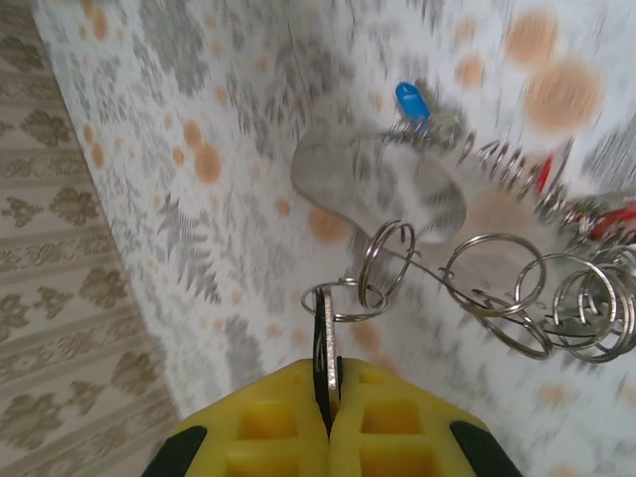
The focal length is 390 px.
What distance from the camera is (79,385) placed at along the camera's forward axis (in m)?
0.54

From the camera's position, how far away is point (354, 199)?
0.33 meters

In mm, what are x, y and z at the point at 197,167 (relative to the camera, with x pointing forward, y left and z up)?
(447, 144, 83)

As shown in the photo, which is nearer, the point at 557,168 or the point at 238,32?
the point at 557,168

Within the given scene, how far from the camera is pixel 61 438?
50.2 centimetres

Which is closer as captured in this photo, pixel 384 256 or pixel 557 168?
pixel 557 168

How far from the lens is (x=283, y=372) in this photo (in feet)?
0.28

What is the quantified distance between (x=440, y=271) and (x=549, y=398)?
0.363 feet

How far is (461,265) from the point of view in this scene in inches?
10.92

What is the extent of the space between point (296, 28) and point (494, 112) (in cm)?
18.6

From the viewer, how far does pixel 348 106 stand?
31.5cm

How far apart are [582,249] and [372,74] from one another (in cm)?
19.1

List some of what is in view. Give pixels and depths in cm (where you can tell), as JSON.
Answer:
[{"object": "red key", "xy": [611, 217], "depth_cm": 21.7}, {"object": "flat black key", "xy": [326, 328], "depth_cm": 7.9}, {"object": "thin wire keyring", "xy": [436, 277]}, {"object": "blue key", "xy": [409, 99], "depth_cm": 27.1}]

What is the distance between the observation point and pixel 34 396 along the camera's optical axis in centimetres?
49.8

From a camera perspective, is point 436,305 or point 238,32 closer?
point 436,305

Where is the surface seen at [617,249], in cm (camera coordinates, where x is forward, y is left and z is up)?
(21.2, -16.4, -0.6)

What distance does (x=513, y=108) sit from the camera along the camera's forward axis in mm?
244

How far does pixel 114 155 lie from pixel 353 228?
412mm
